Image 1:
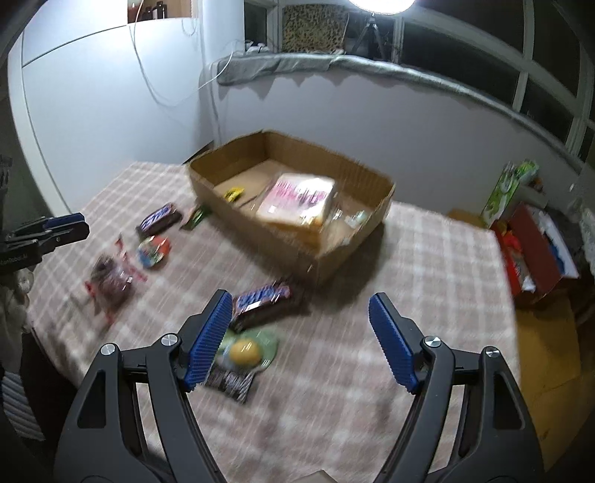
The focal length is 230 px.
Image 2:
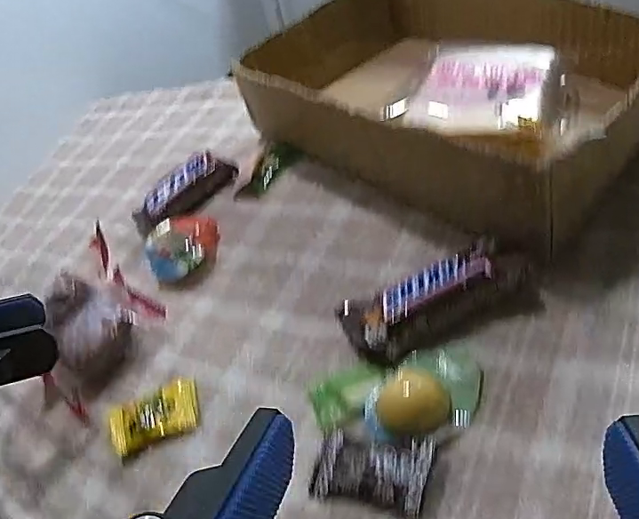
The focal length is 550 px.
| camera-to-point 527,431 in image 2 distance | 18.9 cm |
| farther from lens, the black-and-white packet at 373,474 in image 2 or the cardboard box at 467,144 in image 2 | the cardboard box |
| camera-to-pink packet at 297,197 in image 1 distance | 27.4 cm |
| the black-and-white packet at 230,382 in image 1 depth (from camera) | 15.5 cm |
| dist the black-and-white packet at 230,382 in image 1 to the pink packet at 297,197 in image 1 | 21.3 cm |
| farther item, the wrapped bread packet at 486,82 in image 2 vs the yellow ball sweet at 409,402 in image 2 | the wrapped bread packet |
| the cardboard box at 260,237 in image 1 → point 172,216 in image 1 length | 15.7 cm |
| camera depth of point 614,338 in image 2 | 20.3 cm |
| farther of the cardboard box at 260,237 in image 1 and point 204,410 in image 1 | the cardboard box at 260,237 in image 1 |
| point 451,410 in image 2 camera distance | 20.5 cm |
